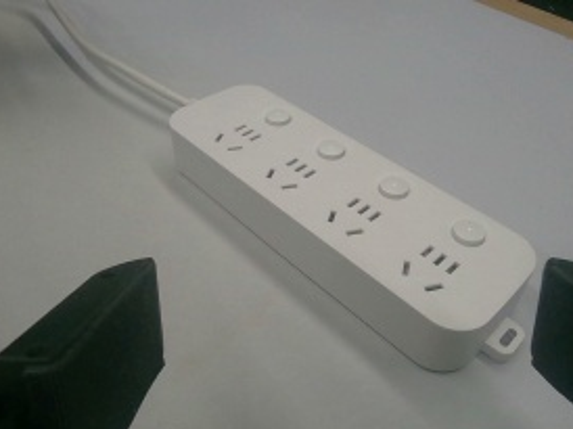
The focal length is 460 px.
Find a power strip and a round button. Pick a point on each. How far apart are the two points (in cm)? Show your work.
Power strip: at (419, 262), depth: about 18.8 cm
Round button: at (467, 231), depth: about 19.9 cm
Difference across the image: about 2.8 cm
Depth difference = 19.9 - 18.8 = 1.1 cm
Distance = sqrt(difference across the image^2 + depth difference^2) = sqrt(2.8^2 + 1.1^2) = 3.0 cm
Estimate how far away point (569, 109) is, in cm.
33.6
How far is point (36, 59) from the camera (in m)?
0.365
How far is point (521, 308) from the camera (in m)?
0.213
